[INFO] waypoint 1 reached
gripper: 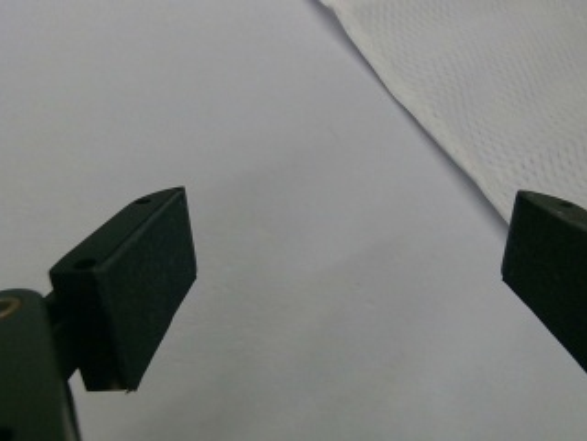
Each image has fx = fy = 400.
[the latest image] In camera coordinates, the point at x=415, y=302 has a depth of 17.1 centimetres.
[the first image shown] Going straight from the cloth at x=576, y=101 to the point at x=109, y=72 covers 29.1 centimetres.
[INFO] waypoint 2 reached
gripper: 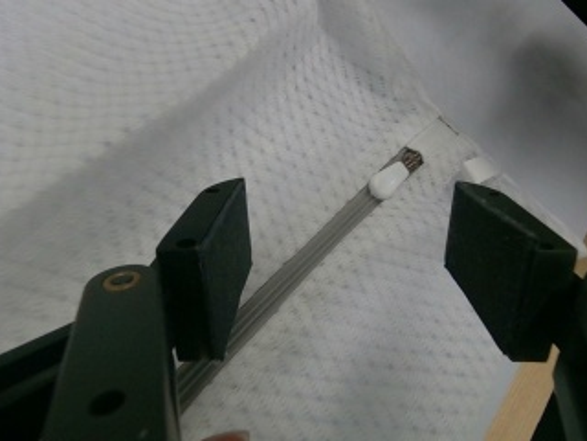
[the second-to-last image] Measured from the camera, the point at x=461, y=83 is 24.8 centimetres away.
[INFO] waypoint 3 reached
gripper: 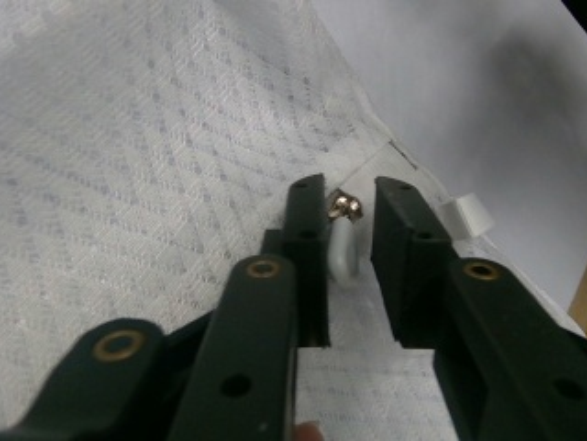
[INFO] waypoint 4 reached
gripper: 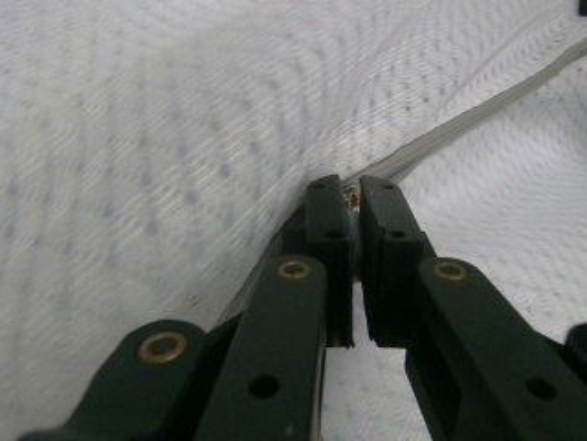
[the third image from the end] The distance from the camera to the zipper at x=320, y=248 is 15.4 centimetres.
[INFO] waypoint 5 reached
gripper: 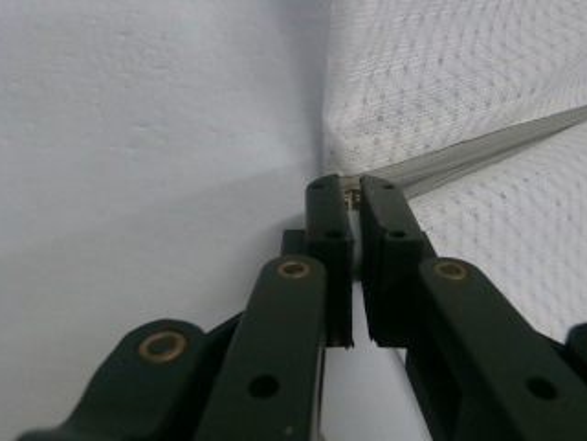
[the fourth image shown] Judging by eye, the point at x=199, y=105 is 11.5 centimetres from the camera.
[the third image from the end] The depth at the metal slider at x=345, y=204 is 12.3 centimetres.
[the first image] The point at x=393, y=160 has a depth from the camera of 21.3 centimetres.
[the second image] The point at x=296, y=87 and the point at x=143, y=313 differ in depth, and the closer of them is the point at x=143, y=313.
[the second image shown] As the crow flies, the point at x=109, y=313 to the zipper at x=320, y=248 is 9.7 centimetres.
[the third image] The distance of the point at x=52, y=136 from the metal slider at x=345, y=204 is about 8.0 centimetres.
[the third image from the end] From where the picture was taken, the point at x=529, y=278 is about 14.7 centimetres away.
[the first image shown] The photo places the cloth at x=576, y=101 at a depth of 24.3 centimetres.
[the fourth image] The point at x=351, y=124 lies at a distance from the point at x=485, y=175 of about 6.7 centimetres.
